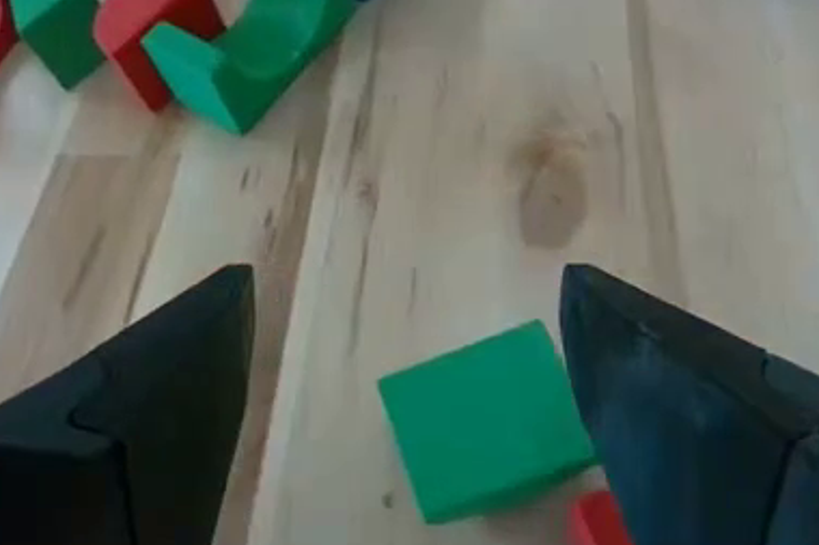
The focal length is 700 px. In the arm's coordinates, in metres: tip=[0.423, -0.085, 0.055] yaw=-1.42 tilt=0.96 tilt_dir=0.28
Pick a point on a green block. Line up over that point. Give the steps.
Green block: pixel (492, 440)
Spot straight below the gripper: (438, 385)
Offset right in the picture ≈ 0.009 m
Offset up in the picture ≈ -0.012 m
Picture right, in the arm's axes = (cos(yaw), sin(yaw)) = (cos(-1.42), sin(-1.42)) = (0.150, -0.989)
Picture up, in the arm's axes = (-sin(yaw), cos(yaw)) = (0.989, 0.150)
Move = offset right * picture right + offset up * picture up = 0.009 * (0.150, -0.989) + (-0.012) * (0.989, 0.150) = (-0.011, -0.011) m
Target = tip + move = (0.423, -0.085) + (-0.011, -0.011) = (0.412, -0.096) m
Length of the move = sqrt((-0.011)^2 + (-0.011)^2) = 0.016 m
Lined up before the move (within 0.02 m)? 0.016 < 0.02, so yes
